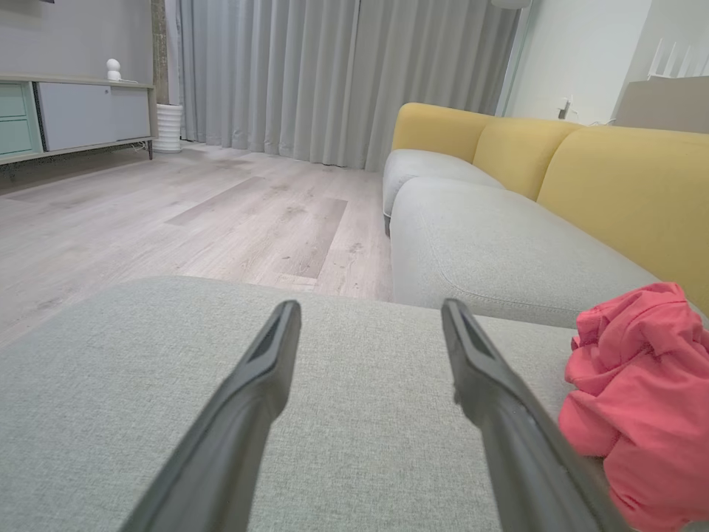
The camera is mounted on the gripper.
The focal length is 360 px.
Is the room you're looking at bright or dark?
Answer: Fairly bright, with soft, even light
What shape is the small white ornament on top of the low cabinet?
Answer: It looks like two rounded balls stacked one on the other.
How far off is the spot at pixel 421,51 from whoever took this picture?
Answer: About 3.23 m.
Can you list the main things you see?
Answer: Sofa, crumpled cloth, curtains, cabinet, planter, wood-look floor, gripper fingers
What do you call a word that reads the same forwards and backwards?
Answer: A word that reads the same both ways is called a palindrome.
